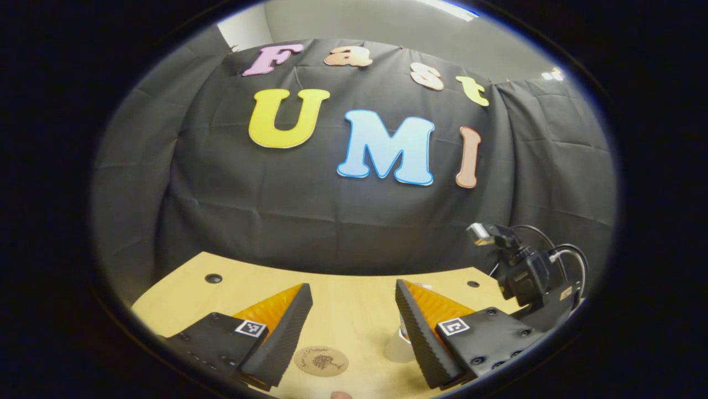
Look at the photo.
the point at [395, 139] depth (from camera) - 28.3 inches
distance camera to the point at [496, 219] - 30.7 inches
the point at [436, 321] range from camera - 2.8 inches
camera range to the point at [438, 190] - 29.0 inches
closer to viewer the point at [257, 297] vs the point at [230, 108] - the point at [257, 297]
camera range to the point at [231, 292] - 13.6 inches
